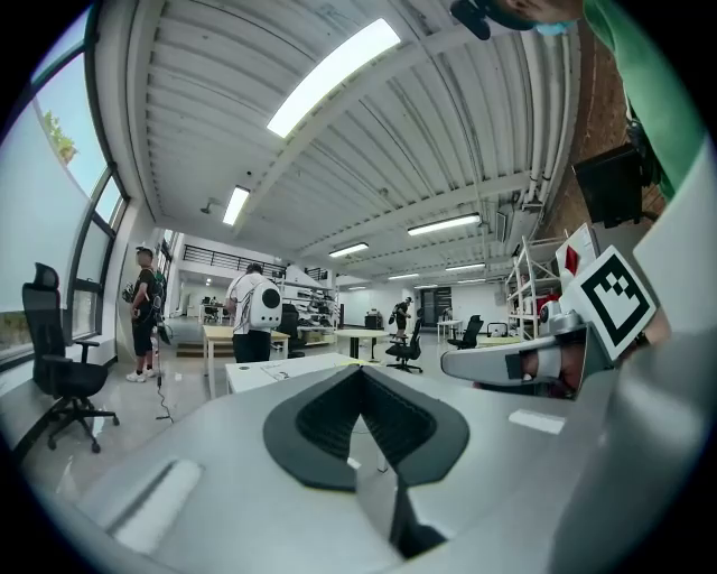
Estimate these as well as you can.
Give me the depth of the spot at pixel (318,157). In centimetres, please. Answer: Measured from the camera, the spot at pixel (318,157) is 166.5 centimetres away.
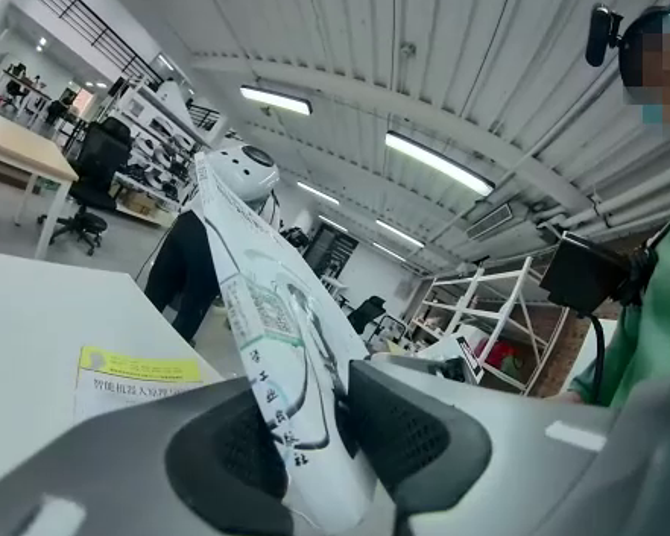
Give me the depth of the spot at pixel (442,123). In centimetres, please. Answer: Measured from the camera, the spot at pixel (442,123) is 187.8 centimetres away.
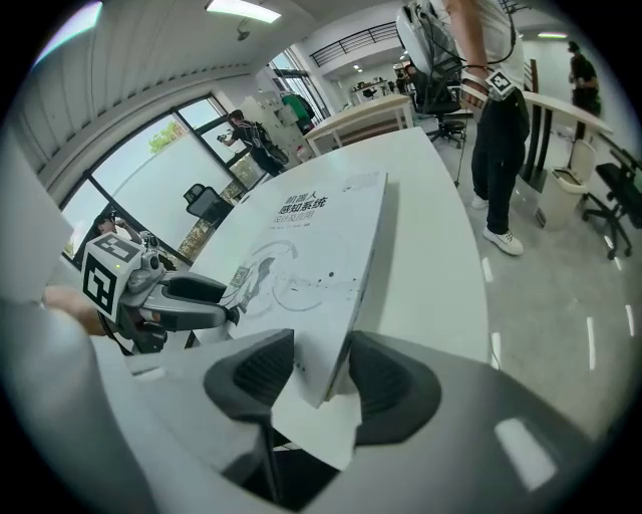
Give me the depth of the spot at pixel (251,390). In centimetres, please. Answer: Measured from the camera, the spot at pixel (251,390) is 6.2 centimetres away.
